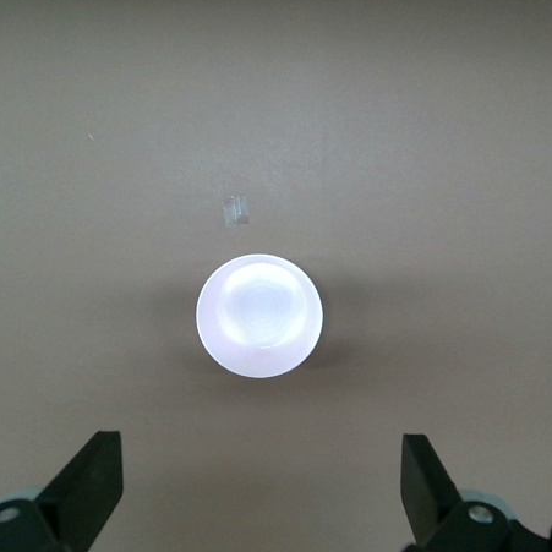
Relative to the end effector, the white bowl near (258, 316) falls on the left.
The axial distance from the jaws to the white bowl near (258, 316) is 0.329m.
